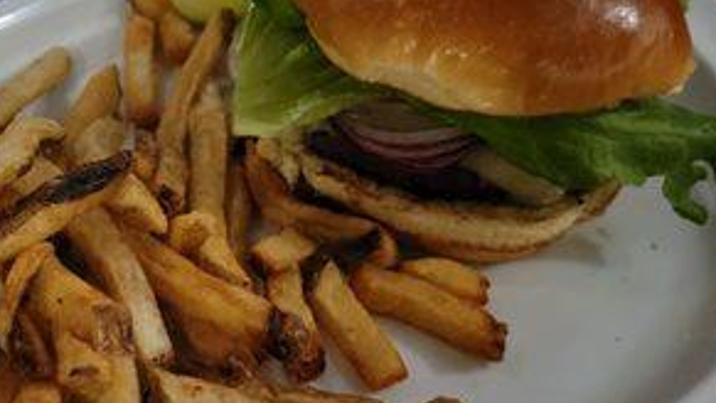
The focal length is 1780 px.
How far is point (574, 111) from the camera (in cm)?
47.5
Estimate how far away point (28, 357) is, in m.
0.40
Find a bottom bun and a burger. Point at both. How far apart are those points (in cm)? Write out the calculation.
Bottom bun: pixel (453, 217), depth ≈ 48.6 cm
Burger: pixel (468, 57), depth ≈ 46.7 cm
Difference in the image plane ≈ 4.2 cm
Depth difference = 48.6 − 46.7 = 1.9 cm
Straight-line distance = √(difference in the image plane² + depth difference²) = √(4.2² + 1.9²) = 4.6 cm
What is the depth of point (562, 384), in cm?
45.9
